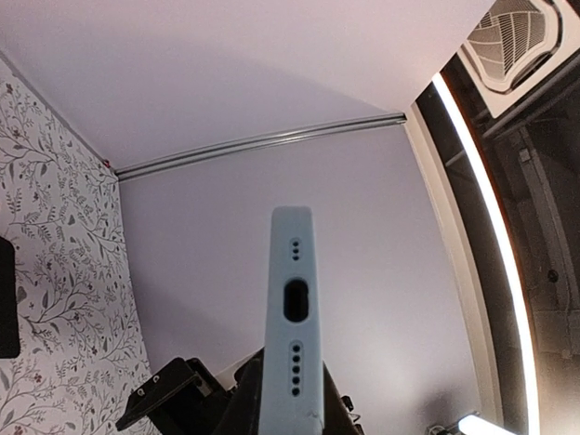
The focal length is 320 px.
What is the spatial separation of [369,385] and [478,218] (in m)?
2.245

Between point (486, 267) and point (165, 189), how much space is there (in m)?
2.620

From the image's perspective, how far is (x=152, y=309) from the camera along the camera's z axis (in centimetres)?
77.9

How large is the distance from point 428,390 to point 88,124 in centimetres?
115.9

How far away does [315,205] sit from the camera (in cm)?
91.4

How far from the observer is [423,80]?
0.799m

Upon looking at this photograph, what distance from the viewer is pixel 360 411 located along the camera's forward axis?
30.58 inches

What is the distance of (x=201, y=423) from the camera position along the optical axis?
0.715ft

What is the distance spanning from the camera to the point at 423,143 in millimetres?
2584

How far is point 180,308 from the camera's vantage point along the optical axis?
0.793 m

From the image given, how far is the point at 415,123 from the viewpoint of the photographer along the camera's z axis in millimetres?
2631

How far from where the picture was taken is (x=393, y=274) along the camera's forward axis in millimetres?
887

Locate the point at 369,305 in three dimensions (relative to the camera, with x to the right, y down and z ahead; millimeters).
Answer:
(226, 250, 859)

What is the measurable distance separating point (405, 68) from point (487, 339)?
8.157 ft

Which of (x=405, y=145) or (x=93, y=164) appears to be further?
(x=405, y=145)

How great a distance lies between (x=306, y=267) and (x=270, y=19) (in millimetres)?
542

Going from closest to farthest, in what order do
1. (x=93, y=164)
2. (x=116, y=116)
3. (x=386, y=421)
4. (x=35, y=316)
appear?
(x=35, y=316) → (x=116, y=116) → (x=93, y=164) → (x=386, y=421)

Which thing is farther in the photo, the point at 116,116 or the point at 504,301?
the point at 504,301

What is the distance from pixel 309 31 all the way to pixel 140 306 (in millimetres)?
783

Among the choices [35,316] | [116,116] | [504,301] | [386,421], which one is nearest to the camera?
[35,316]

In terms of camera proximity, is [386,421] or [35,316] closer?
[35,316]

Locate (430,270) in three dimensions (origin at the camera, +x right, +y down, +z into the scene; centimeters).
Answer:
(43.2, 16.2, 89.9)

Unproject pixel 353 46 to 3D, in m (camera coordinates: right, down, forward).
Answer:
(0.138, -0.364, 0.603)
